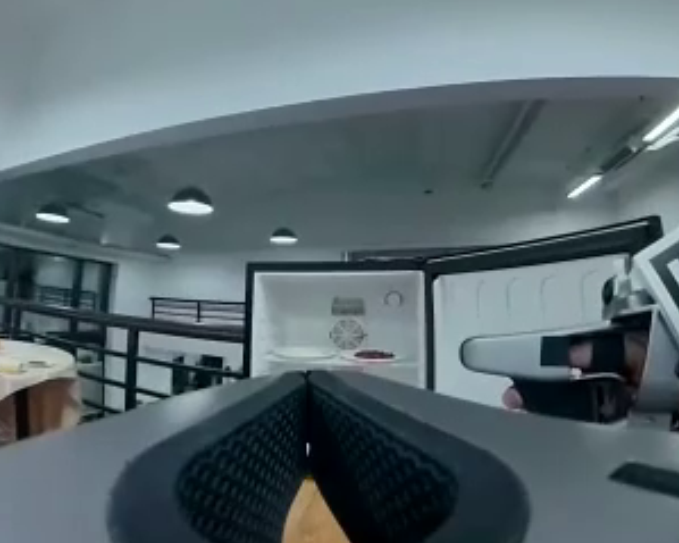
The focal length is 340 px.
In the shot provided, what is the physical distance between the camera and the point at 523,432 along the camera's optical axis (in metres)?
0.07

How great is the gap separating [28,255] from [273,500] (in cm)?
645.2

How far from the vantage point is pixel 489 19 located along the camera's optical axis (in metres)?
1.47

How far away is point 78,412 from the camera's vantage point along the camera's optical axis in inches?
63.22

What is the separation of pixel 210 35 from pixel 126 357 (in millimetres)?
2112

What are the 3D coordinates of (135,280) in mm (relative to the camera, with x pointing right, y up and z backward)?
(-3597, -265, -5514)

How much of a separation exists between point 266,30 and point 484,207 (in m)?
4.04

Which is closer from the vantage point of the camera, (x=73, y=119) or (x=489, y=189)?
(x=73, y=119)

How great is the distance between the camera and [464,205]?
15.880ft

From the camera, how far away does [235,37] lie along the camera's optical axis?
5.781 ft

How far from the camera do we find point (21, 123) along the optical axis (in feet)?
7.17

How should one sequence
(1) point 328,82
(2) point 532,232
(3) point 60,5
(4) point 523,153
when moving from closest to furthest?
(1) point 328,82, (3) point 60,5, (4) point 523,153, (2) point 532,232

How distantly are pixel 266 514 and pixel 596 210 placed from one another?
5909mm

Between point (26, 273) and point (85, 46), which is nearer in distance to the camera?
point (85, 46)

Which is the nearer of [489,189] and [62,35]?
[62,35]

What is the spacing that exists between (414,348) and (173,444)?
34.56 inches

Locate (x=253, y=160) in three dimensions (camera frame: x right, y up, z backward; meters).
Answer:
(-1.107, 1.415, -4.128)

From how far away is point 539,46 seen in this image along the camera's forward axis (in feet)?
4.64

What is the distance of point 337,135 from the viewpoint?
141.19 inches

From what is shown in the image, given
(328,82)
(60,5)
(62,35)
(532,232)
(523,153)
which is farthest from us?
(532,232)

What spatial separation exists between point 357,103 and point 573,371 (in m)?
1.71

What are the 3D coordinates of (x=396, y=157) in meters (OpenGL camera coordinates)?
(0.723, 1.392, -4.074)

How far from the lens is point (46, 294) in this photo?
4520 millimetres
